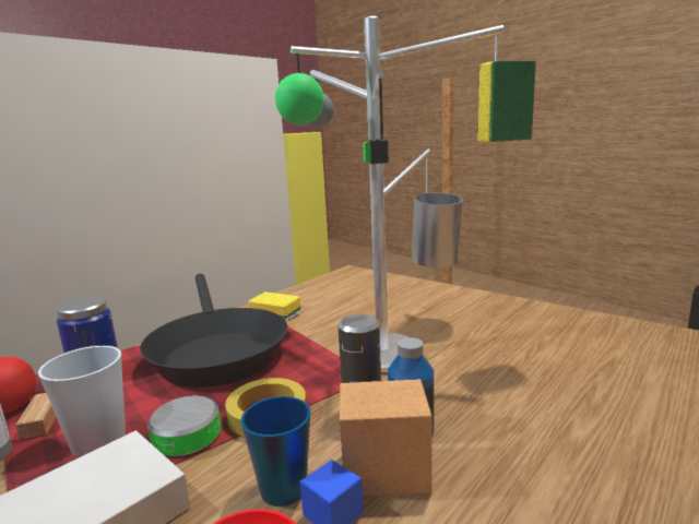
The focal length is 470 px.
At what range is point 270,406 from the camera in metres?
0.515

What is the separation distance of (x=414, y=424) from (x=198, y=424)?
0.267 metres

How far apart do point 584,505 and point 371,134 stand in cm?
51.8

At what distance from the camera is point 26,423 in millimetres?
609

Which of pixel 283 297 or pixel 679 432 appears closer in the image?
pixel 679 432

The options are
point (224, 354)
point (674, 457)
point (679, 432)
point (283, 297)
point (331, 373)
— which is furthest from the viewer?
point (283, 297)

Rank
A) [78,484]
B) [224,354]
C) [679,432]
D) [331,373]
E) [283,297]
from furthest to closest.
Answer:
1. [283,297]
2. [224,354]
3. [331,373]
4. [679,432]
5. [78,484]

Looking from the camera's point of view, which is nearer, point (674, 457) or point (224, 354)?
point (674, 457)

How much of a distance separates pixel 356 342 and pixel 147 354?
0.386 m

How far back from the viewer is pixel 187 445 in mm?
560

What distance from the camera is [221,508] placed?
487mm

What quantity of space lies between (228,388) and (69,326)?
253 millimetres

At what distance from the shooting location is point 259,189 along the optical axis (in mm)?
1351

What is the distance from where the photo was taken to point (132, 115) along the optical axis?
1052mm

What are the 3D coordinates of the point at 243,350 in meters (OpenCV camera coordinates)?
(-0.185, 0.155, 0.824)

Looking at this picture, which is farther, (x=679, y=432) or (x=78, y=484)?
(x=679, y=432)

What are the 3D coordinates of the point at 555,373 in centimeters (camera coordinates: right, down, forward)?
(30.9, 16.8, 71.1)

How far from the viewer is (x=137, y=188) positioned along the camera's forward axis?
1.082 meters

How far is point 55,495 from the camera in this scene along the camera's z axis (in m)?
0.456

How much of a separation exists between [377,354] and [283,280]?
0.910 m

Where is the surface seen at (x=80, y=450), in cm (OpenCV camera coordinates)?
(-32.3, 22.6, 56.9)

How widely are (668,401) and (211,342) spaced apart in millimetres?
717

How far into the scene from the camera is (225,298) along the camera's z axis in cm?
131.4
